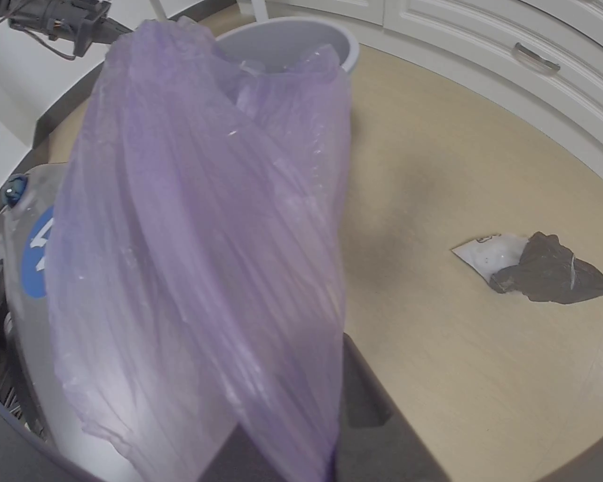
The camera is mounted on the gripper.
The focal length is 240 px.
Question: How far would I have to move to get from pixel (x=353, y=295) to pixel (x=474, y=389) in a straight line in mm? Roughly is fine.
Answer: 230 mm

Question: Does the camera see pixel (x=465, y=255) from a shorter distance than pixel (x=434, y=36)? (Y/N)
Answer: Y

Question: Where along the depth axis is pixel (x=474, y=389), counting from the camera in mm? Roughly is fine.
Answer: 277 mm

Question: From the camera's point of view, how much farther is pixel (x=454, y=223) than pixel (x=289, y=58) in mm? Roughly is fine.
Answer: 50 mm

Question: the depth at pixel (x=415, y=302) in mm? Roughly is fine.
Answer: 337 mm

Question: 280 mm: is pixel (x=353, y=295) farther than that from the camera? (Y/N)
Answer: Y

